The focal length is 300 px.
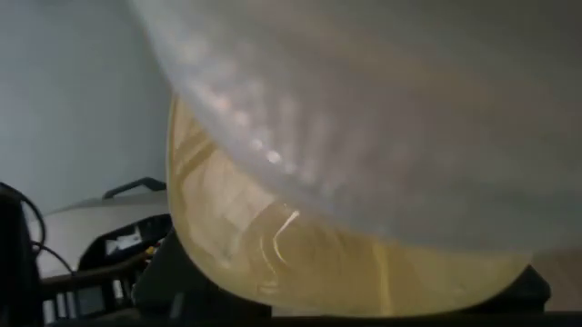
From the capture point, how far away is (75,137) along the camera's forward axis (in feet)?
3.696

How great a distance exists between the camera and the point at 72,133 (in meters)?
1.130

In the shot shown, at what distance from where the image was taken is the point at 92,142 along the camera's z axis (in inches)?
43.91

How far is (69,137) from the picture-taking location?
1.122 m

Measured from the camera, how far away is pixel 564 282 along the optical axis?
0.306 metres

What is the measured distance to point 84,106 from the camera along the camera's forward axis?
116.2cm

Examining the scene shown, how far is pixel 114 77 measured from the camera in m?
1.179

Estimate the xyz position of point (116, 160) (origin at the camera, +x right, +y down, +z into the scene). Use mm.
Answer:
(-646, 2, 1099)

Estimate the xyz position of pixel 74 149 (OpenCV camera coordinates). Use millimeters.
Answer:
(-813, -38, 1106)

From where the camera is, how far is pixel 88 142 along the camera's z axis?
1117 mm

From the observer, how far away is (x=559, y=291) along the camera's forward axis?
0.990ft
